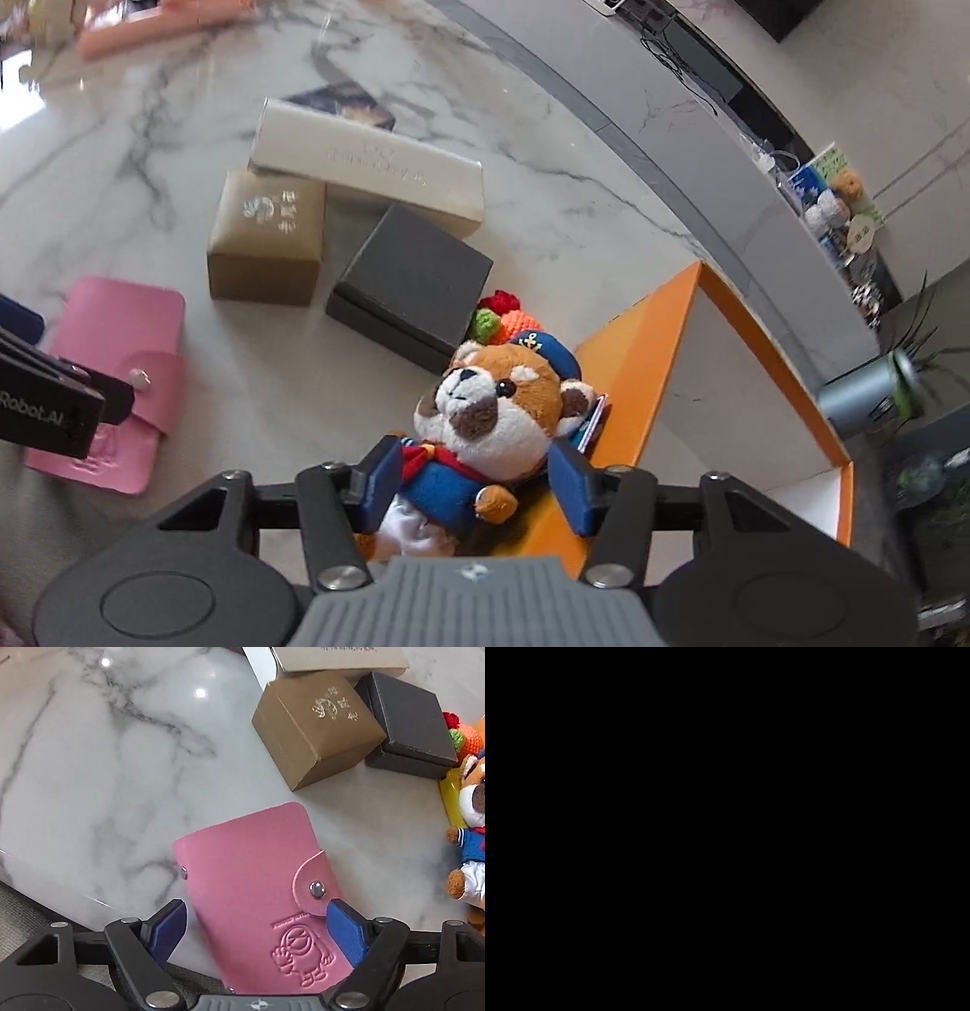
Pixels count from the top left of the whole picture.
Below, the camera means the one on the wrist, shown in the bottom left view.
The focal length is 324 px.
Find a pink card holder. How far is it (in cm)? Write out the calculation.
Pixel: (258, 881)
Edges: (202, 930), (338, 885)
Apparent size = √((338 − 202)² + (930 − 885)²) = 143 px
Physical size ≈ 6.6 cm
Distance from the camera = focal length × physical size ÷ apparent size = 324 × 6.6 ÷ 143 = 15.0 cm
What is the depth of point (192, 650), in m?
0.216
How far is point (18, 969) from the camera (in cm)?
5.6
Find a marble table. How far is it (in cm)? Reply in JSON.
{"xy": [94, 721], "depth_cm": 17.9}
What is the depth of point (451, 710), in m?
0.282
